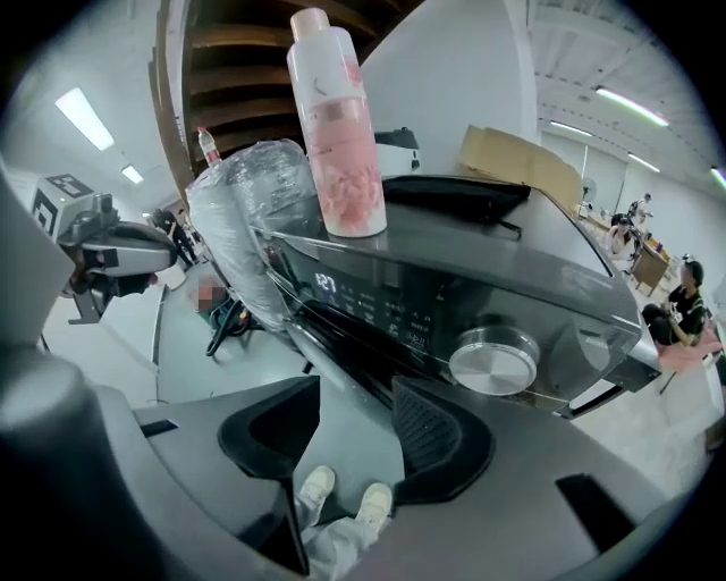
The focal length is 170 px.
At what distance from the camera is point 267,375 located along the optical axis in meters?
0.944

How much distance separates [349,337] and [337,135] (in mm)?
236

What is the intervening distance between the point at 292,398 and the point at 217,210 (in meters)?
0.782

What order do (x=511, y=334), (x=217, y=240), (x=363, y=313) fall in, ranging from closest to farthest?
(x=511, y=334), (x=363, y=313), (x=217, y=240)

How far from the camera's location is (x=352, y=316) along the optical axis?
200 millimetres

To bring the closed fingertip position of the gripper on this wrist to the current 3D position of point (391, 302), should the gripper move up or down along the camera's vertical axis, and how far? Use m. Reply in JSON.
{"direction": "up", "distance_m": 0.044}

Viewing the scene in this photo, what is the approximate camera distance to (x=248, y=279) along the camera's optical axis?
27.32 inches

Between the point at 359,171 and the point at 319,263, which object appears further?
the point at 319,263

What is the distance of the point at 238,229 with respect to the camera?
1.872 feet

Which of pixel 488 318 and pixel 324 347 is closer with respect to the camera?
pixel 488 318

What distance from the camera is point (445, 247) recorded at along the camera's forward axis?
0.114m

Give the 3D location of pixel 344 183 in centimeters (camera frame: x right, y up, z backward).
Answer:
(-1.4, 8.2, -11.7)

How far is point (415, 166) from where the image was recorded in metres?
0.952

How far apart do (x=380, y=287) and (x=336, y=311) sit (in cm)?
10.0

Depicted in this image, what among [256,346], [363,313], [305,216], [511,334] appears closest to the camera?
[511,334]

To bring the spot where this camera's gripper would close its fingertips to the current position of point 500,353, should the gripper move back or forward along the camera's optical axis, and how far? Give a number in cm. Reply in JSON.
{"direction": "back", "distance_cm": 2.1}

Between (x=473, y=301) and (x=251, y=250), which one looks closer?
(x=473, y=301)

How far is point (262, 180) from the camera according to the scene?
1.753ft

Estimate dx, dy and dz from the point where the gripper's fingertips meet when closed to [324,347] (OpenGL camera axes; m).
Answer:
(-0.054, -0.039, -0.163)

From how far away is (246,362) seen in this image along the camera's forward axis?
3.337 ft

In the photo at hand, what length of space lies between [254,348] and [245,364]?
0.132 metres

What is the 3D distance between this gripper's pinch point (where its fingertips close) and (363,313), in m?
0.080

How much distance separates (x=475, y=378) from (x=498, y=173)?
80.0 centimetres

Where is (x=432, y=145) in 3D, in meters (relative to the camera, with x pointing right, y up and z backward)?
(0.524, 1.086, -0.996)

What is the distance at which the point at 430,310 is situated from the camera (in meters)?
0.121

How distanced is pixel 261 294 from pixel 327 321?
2.044ft

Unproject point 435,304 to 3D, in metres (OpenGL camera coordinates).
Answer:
(0.052, -0.009, -0.116)
